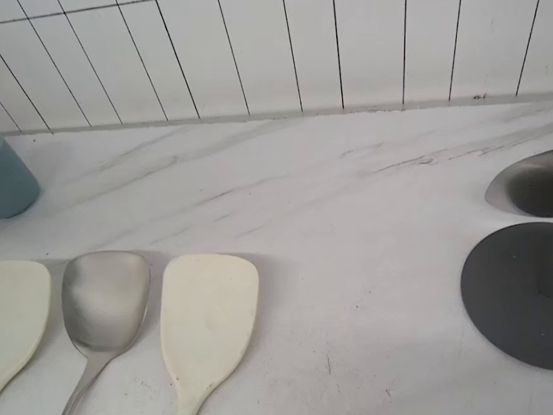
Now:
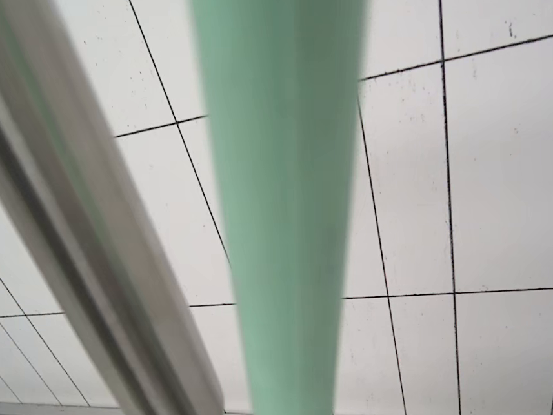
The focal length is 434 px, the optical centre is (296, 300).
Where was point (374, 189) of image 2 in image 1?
out of view
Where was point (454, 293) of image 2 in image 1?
out of view
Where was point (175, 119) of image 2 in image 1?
out of view
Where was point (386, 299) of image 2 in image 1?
out of view
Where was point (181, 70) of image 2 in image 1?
out of view
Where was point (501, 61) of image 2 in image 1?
out of view
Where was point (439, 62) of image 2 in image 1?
out of view
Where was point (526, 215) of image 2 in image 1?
out of view
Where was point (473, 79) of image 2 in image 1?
out of view
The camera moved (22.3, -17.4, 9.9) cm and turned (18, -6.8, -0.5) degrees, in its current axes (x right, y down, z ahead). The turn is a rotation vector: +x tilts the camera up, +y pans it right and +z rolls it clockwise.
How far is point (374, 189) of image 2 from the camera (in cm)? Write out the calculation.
Match in image 1: out of view, so can't triangulate
Estimated depth ≈ 30.8 cm
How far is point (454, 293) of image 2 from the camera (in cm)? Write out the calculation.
Match in image 1: out of view, so can't triangulate
Estimated depth ≈ 34.1 cm
